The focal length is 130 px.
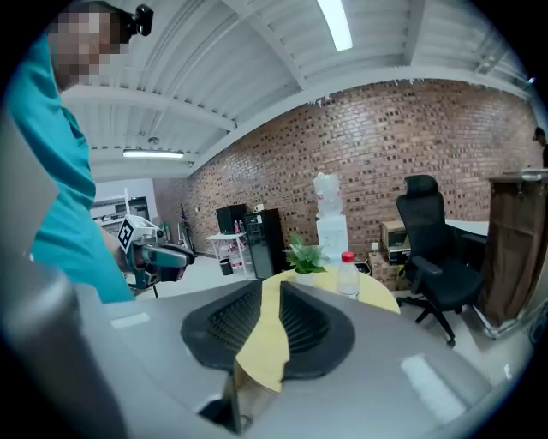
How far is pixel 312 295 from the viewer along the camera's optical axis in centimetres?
7.6

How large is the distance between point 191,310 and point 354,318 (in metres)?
0.08

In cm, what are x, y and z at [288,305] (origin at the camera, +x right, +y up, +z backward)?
(1.2, -6.9, -8.8)

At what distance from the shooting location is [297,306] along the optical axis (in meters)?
0.08

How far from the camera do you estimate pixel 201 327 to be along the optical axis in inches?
1.71

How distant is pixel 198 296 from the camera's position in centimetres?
6.7

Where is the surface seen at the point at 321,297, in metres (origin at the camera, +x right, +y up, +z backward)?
(0.031, -0.053, -0.074)

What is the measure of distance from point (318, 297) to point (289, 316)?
3.3 cm

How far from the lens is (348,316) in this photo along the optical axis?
5.1cm

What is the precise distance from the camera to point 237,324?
0.233 feet

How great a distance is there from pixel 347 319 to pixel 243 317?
0.07 metres

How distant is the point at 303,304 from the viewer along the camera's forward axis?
7.2 cm

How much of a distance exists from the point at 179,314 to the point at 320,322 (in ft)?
0.24

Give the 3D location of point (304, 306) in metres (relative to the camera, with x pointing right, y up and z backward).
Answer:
(0.020, -0.057, -0.072)

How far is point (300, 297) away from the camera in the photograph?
7.6cm

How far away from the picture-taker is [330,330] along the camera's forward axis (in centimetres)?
4.8
